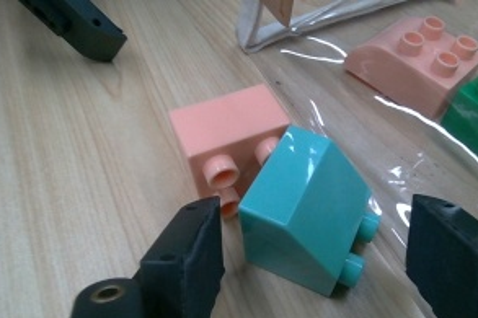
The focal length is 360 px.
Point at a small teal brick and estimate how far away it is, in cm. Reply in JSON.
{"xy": [305, 217], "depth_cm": 8.7}
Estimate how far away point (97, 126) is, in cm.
14.1
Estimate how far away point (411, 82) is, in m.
0.14
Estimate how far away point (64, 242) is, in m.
0.11
